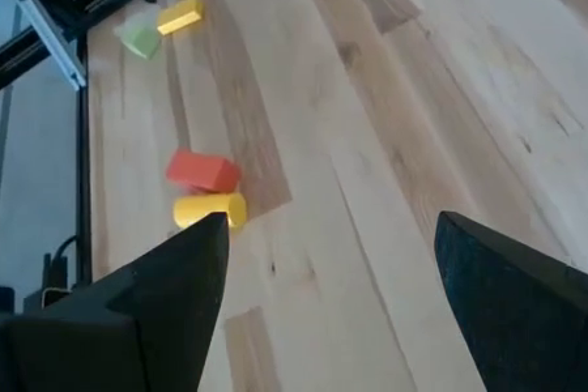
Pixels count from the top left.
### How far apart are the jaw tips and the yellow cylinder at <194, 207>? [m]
0.289

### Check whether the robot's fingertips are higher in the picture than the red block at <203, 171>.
no

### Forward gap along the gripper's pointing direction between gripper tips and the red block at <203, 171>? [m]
0.261

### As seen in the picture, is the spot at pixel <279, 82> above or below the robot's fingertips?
above

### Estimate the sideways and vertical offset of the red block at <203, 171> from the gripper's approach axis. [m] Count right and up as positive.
-0.095, -0.090

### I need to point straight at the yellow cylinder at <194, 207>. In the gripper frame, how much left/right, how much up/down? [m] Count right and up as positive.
-0.102, -0.117

